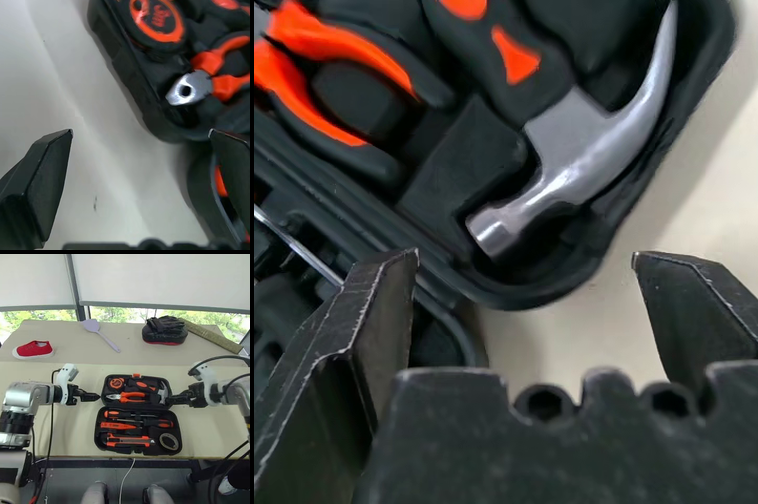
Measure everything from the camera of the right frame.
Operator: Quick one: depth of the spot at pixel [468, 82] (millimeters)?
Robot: Around 163 millimeters.
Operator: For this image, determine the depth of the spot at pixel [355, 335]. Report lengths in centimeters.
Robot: It's 6.2 centimeters away.
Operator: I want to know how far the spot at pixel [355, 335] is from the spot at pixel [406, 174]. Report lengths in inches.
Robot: approx 4.3 inches
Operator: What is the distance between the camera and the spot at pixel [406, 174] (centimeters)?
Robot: Close to 16.2 centimeters.
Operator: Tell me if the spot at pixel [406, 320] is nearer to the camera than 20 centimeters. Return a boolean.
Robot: true
